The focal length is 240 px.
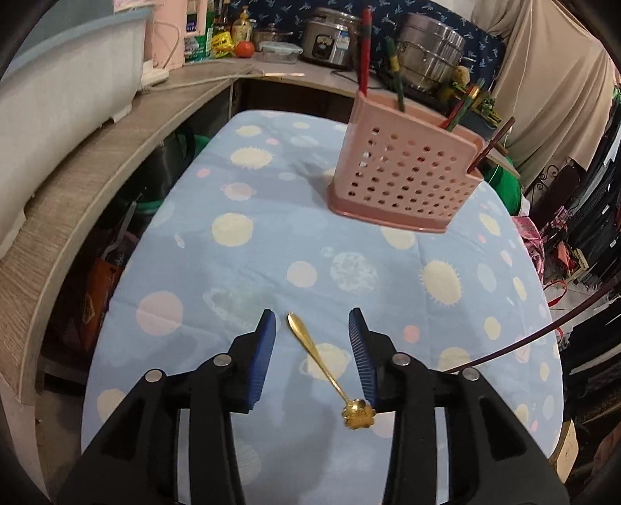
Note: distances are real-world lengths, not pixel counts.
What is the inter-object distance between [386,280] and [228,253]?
16.9cm

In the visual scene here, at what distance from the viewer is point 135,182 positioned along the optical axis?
425 millimetres

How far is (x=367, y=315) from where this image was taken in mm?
221

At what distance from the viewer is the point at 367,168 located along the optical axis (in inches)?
9.46

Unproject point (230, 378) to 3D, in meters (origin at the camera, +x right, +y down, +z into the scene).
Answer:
(-0.028, 0.043, 0.070)

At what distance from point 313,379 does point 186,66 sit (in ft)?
2.488

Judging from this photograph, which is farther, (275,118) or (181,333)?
(275,118)

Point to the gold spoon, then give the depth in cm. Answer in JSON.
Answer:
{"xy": [326, 370], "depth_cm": 18.5}

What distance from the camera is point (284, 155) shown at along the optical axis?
349 mm

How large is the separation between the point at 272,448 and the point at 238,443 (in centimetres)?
2.7

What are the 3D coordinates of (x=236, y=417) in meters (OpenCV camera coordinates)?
(-0.059, 0.128, 0.147)

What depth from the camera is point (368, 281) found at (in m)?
0.245

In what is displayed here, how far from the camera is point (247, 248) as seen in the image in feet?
0.780

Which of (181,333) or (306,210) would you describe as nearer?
(181,333)

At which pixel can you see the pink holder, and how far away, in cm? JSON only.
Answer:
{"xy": [403, 175], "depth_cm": 23.9}

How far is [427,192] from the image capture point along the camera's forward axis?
25.5 cm

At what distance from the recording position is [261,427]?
146mm

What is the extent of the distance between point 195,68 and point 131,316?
2.018 feet

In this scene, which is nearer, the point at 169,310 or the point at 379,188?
the point at 169,310
